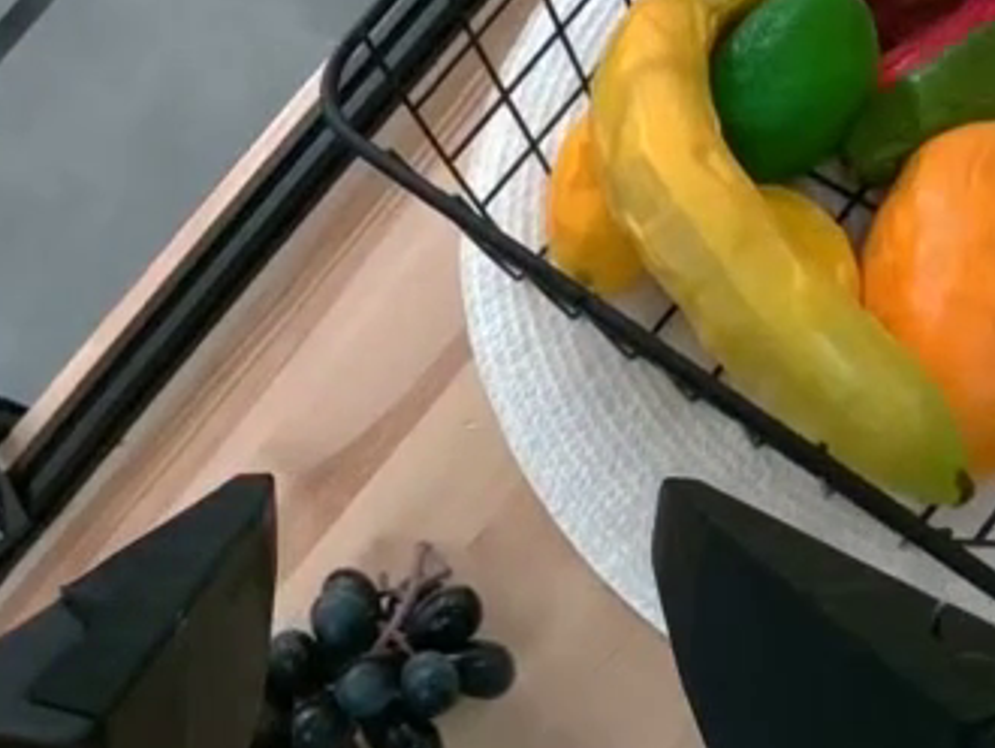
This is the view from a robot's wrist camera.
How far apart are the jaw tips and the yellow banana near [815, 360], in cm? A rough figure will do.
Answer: 18
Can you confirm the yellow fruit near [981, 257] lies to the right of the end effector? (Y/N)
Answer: Y
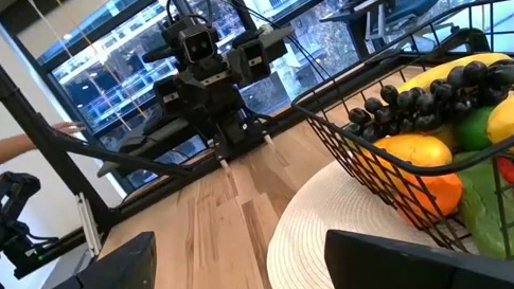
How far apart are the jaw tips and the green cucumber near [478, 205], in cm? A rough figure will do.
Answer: 24
